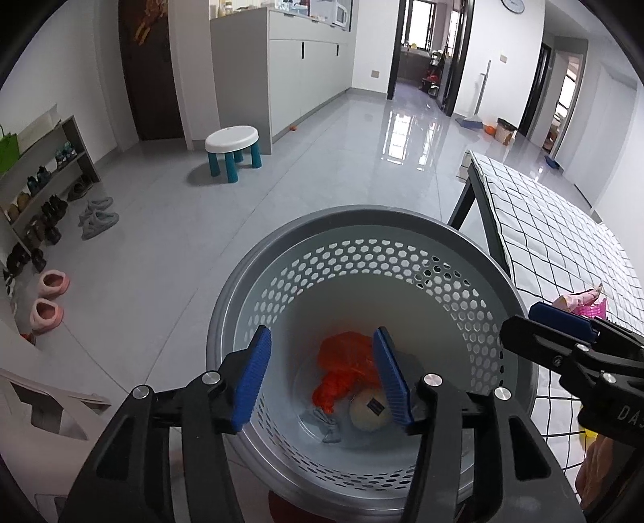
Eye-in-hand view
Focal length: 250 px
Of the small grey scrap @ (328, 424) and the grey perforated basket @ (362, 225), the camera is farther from the small grey scrap.
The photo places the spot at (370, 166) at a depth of 1237 mm.
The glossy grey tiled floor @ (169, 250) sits 801 mm from the camera.
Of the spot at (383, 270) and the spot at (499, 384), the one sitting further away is the spot at (383, 270).
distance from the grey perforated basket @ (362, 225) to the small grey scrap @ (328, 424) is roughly 290 mm
